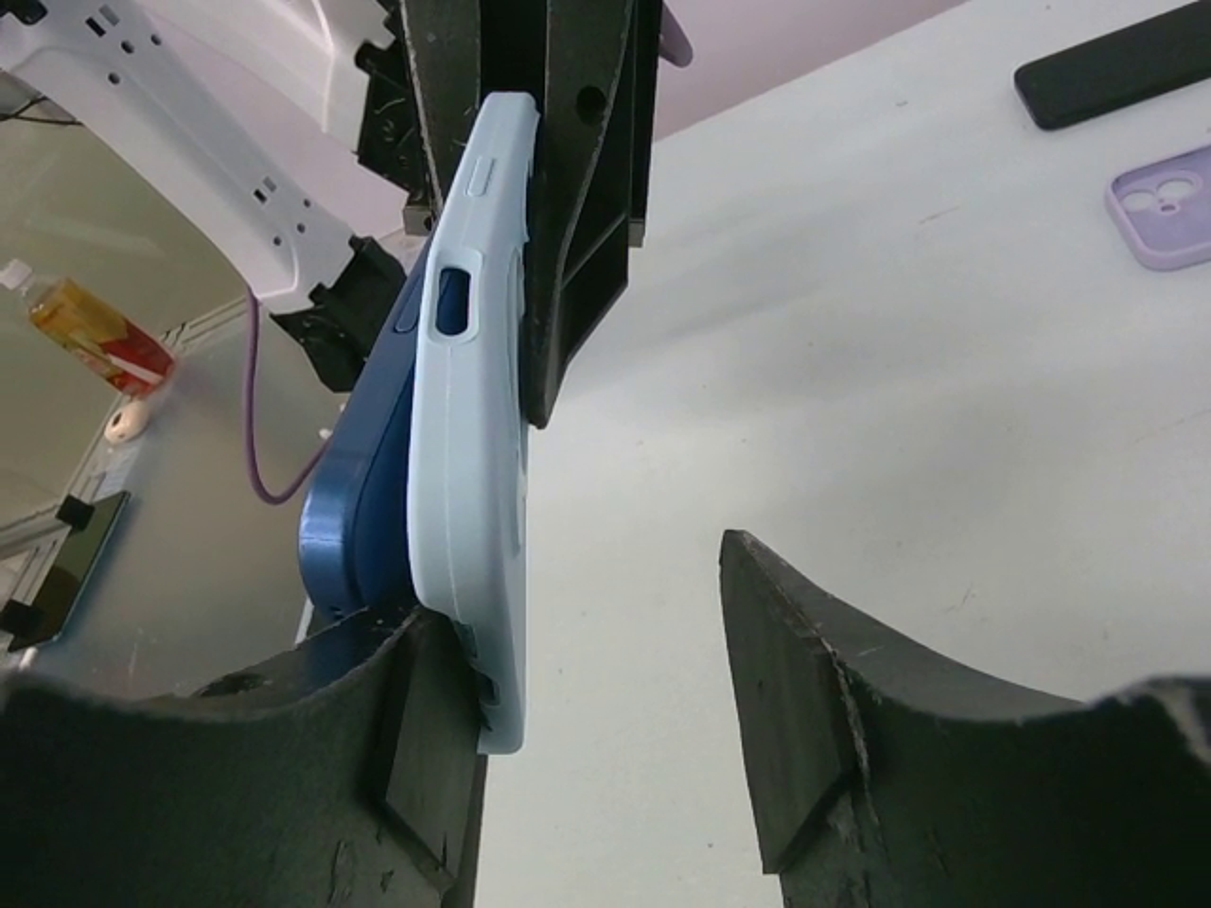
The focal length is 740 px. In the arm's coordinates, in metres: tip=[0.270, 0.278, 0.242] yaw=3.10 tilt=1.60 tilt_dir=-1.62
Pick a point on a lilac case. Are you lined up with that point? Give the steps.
Lilac case: pixel (1158, 203)
Spot straight below the gripper: (607, 542)
Gap right in the image ~ 0.236 m
Gap up in the image ~ 0.286 m
Image right, in the arm's axes = (cos(yaw), sin(yaw)) = (cos(3.10), sin(3.10)) = (-0.999, 0.042)
Image up, in the arm's axes = (-sin(yaw), cos(yaw)) = (-0.042, -0.999)
Move = gap right * image right + gap up * image up = 0.236 * (-0.999, 0.042) + 0.286 * (-0.042, -0.999) = (-0.248, -0.276) m
Goal = tip + move = (0.270, 0.278) + (-0.248, -0.276) = (0.022, 0.002) m
Distance to move = sqrt((-0.248)**2 + (-0.276)**2) = 0.371 m
Lined up (within 0.02 m)? 0.371 >= 0.02, so no
